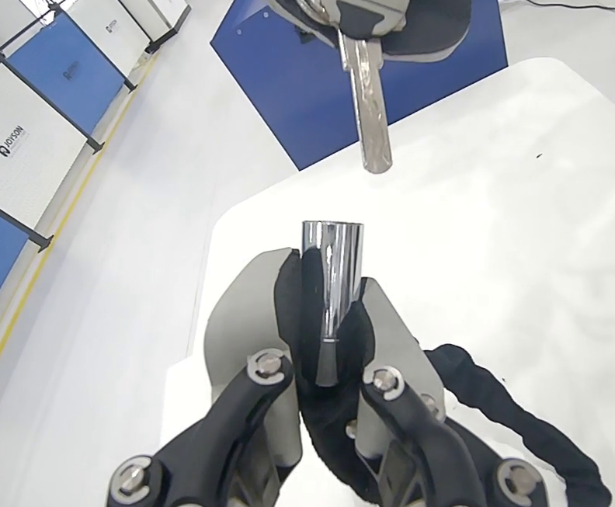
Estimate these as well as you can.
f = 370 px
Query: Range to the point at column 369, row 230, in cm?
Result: The z-distance from the camera to the point at column 369, row 230 is 48.7 centimeters.
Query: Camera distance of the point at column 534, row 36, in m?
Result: Seen from the camera, the point at column 534, row 36 lies at a depth of 1.586 meters.
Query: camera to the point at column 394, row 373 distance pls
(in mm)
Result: In camera coordinates, the point at column 394, row 373 has a depth of 90 millimeters.
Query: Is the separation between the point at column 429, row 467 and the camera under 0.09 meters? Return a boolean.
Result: true
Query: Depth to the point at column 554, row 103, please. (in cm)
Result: From the viewpoint of this photo, the point at column 554, row 103 is 45.3 centimeters away.
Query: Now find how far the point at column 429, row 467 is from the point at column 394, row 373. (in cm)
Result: Straight-line distance, the point at column 394, row 373 to the point at column 429, row 467: 2.6 centimeters.
